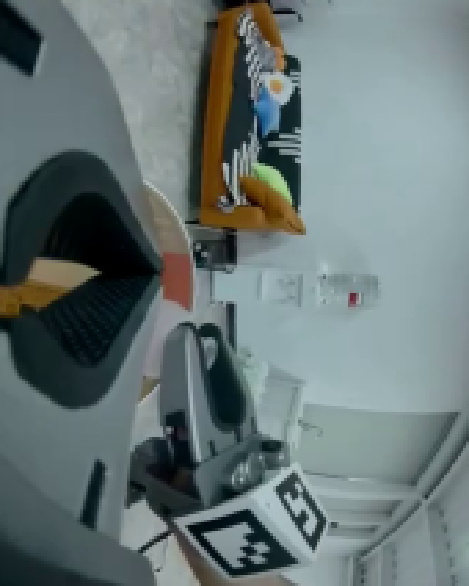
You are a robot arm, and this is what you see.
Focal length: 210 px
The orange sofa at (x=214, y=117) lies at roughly 1.00 meters from the camera.
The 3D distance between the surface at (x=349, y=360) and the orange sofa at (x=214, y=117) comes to 2.12 meters.
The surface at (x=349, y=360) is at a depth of 1.68 meters.
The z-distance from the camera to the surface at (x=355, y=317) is 1.58 meters.
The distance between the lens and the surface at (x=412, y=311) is 1.37 meters.
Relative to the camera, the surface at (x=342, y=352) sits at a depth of 1.69 meters.
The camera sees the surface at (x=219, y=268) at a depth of 1.49 meters.
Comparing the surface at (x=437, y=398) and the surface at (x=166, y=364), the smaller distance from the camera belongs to the surface at (x=166, y=364).
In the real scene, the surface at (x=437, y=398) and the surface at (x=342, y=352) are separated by 1.16 meters, point to point.
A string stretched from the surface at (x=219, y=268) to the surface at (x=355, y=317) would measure 1.18 meters.
